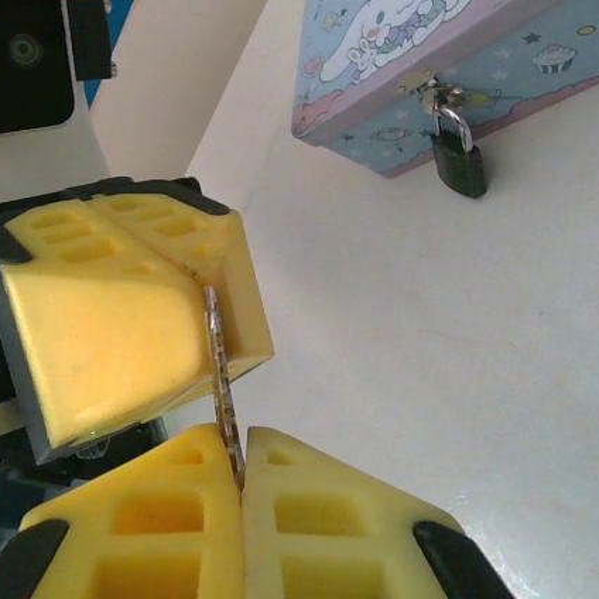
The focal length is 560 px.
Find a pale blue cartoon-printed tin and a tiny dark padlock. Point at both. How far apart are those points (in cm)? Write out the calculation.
Pale blue cartoon-printed tin: at (523, 13), depth ~ 22.1 cm
Tiny dark padlock: at (459, 161), depth ~ 28.0 cm
Offset in the image plane ~ 5.0 cm
Depth offset = 28.0 - 22.1 = 5.9 cm
Straight-line distance = sqrt(offset in the image plane**2 + depth offset**2) = sqrt(5.0**2 + 5.9**2) = 7.7 cm
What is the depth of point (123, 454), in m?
0.533
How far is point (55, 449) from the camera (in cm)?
10.2
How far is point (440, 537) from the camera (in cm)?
6.0
